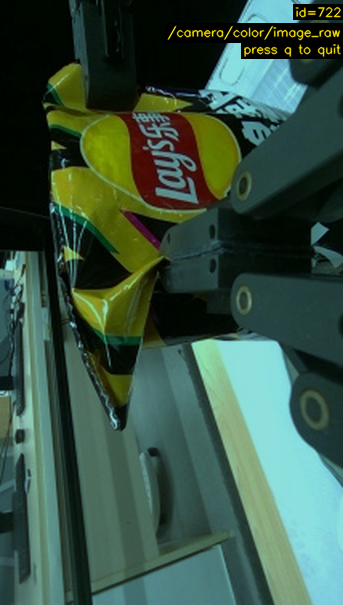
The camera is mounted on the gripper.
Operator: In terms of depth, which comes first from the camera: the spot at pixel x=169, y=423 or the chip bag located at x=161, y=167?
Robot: chip bag located at x=161, y=167
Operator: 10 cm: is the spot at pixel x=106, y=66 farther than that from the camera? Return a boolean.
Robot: true
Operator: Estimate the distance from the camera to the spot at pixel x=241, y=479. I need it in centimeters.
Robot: 53.9
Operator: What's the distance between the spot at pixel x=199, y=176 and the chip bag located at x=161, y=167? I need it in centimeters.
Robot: 1.9
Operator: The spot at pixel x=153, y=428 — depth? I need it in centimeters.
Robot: 201.4
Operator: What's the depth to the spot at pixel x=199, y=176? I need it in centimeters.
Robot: 16.1
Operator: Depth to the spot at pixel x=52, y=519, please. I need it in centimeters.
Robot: 114.3
